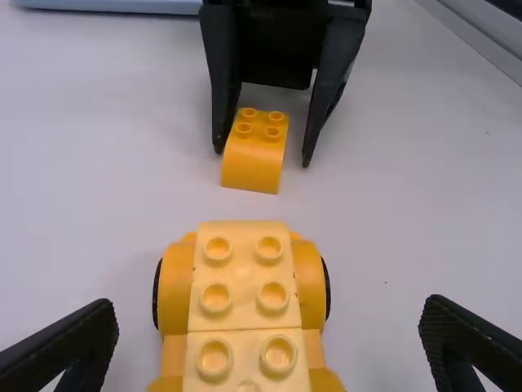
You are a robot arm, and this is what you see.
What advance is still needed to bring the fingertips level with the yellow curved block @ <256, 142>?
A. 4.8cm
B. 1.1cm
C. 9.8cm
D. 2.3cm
C

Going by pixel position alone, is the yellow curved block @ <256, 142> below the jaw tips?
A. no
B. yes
A

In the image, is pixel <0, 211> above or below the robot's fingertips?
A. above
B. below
A

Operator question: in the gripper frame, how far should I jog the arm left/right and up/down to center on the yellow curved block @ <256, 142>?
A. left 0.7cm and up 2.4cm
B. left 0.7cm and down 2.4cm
A

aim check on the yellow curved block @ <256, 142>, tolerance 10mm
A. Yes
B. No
B

